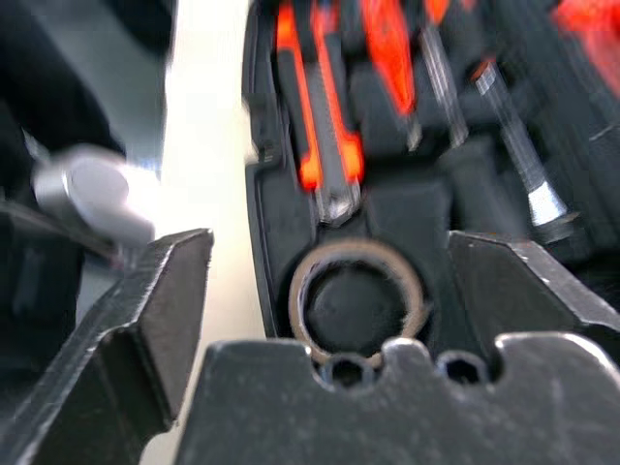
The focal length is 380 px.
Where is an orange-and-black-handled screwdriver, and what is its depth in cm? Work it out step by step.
Position in the image: (313, 79)
Edges: (291, 117), (347, 108)
Span in pixels = √((347 − 291)² + (117 − 108)²) = 57 px
True span ≈ 2.7 cm
Distance from the camera = focal length × true span / span in pixels = 380 × 2.7 / 57 = 18.0 cm
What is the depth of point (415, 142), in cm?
16.0
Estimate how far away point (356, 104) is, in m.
0.172
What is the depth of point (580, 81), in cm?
14.5
